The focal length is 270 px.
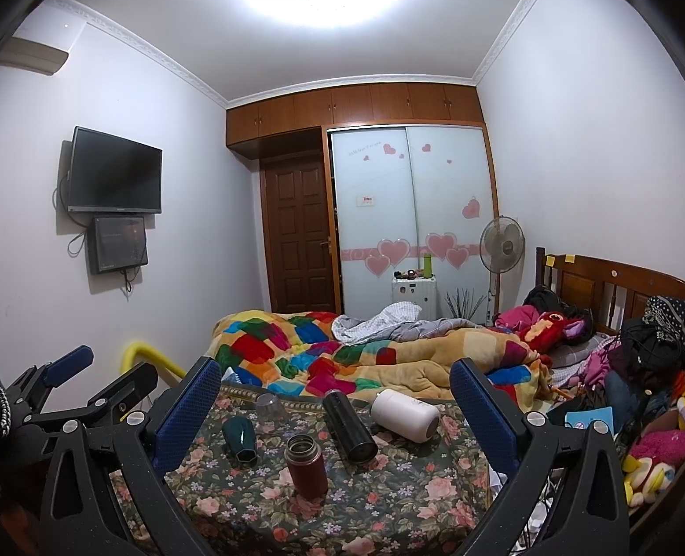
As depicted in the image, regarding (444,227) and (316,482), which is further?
(444,227)

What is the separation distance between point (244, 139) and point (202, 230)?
1.042 m

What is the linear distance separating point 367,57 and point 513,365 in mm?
2367

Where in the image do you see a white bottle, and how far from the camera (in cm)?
(405, 415), 46.8 cm

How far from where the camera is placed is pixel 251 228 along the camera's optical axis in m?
2.950

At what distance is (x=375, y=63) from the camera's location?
1810 mm

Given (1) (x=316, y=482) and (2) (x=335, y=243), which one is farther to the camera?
(2) (x=335, y=243)

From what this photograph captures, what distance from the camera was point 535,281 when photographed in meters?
1.601

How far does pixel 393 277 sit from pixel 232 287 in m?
1.506

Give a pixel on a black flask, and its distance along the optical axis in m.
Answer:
(349,427), 0.465 m

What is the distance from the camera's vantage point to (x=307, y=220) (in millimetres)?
2980

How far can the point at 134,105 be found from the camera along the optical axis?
1.051 meters

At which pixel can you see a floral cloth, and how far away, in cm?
(386,499), 33.3 cm

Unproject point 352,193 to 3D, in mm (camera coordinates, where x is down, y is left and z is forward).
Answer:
(-742, -88, 2320)

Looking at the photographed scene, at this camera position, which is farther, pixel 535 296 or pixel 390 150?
pixel 390 150

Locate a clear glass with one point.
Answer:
(269, 409)

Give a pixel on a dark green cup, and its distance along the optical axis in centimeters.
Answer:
[239, 439], 43.9 centimeters

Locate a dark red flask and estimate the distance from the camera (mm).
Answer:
(305, 466), 328 mm

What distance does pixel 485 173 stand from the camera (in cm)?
212.1

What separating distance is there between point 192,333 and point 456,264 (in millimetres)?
2245

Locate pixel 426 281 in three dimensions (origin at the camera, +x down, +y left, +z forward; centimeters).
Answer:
(2.8, -64.2, 200.5)

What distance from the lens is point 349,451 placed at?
41.2 centimetres

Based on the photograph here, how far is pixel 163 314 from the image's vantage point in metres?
1.479
